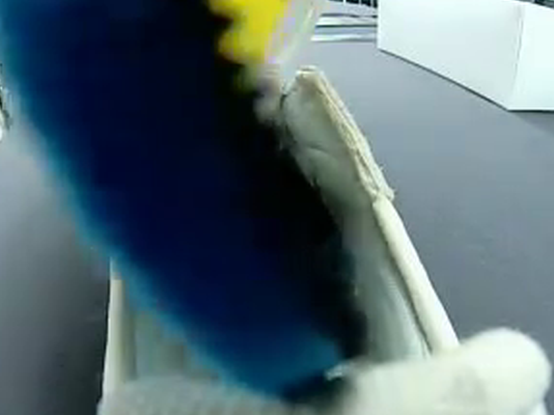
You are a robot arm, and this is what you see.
**Estimate the distance that separates the spot at (406, 10) and the spot at (543, 305). (in mm) Tell me briefly.**
Somewhere around 581 millimetres.

**Depth reading at the spot at (502, 35) in mm? Tell me briefly.**
Approximately 407 millimetres.

**Is it the case that the spot at (22, 161) is closer to the camera than the spot at (491, 327)? (Y/N)**
N

**Looking at this photo, what's the depth of the spot at (406, 10) in mm? Tell me briefly.**
About 603 millimetres.

**Please report the distance between the lens and the spot at (414, 195). (in mm) Tell me briefly.**
About 268 millimetres from the camera.

